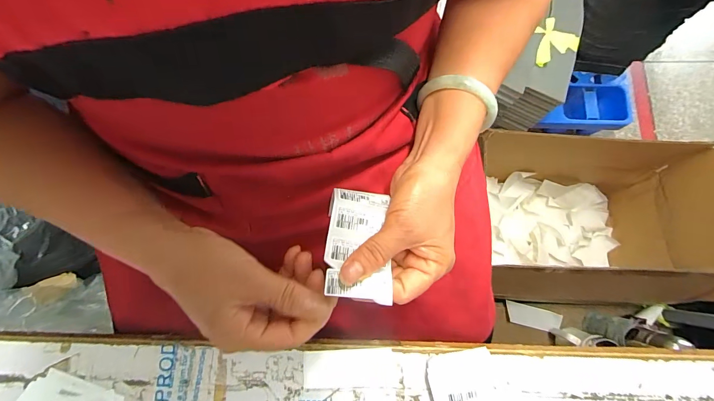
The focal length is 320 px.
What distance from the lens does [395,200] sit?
239 mm

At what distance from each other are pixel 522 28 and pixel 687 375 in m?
0.334

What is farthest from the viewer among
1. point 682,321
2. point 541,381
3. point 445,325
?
point 682,321

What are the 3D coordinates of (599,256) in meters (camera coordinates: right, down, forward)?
(0.772, 0.180, 1.026)

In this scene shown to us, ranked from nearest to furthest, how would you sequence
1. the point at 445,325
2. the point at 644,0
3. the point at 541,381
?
the point at 541,381 < the point at 445,325 < the point at 644,0

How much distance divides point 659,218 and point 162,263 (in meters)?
1.115

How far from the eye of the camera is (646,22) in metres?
0.874

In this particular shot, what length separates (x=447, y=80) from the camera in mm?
270

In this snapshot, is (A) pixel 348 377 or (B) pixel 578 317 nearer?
(A) pixel 348 377

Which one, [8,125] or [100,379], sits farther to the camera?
[100,379]

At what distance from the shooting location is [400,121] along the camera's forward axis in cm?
30.3

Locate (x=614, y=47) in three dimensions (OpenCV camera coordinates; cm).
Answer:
(76.0, -45.4, 94.9)

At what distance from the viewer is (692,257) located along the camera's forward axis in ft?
2.452

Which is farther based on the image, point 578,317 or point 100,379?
point 578,317

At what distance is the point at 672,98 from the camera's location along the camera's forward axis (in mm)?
1132

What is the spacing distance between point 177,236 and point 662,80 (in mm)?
1564

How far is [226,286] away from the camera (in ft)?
0.717

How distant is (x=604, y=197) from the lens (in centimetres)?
100.1

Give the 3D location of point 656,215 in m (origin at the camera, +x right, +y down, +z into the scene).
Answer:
(0.792, 0.041, 0.851)

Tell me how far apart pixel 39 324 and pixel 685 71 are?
75.87 inches

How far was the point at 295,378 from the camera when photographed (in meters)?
0.287

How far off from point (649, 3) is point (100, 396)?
1.341 m

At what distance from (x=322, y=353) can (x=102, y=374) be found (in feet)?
0.652
